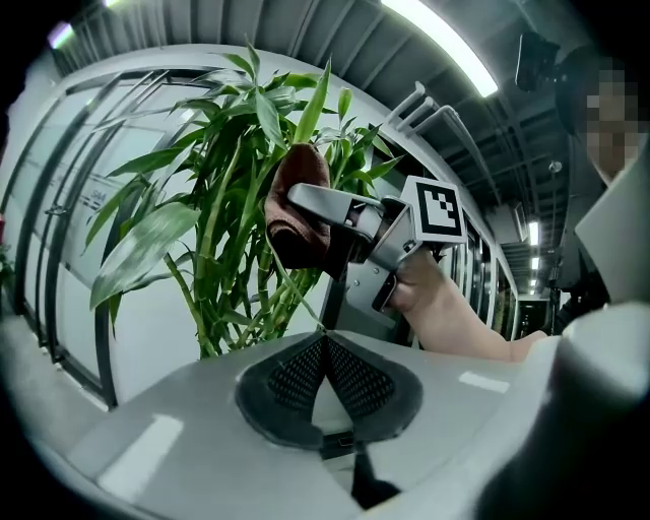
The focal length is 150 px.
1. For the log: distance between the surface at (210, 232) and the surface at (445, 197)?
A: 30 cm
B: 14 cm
A
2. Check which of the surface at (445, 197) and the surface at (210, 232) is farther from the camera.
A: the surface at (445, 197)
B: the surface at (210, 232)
B
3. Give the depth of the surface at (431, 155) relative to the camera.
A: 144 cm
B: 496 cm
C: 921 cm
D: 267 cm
A
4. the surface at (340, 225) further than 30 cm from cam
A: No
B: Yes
A
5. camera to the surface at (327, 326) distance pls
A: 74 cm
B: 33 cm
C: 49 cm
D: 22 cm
A
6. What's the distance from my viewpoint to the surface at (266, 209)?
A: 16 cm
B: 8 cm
A
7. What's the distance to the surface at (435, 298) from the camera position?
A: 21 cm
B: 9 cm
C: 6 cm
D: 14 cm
D
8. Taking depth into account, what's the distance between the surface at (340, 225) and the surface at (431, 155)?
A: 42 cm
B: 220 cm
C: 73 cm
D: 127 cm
B
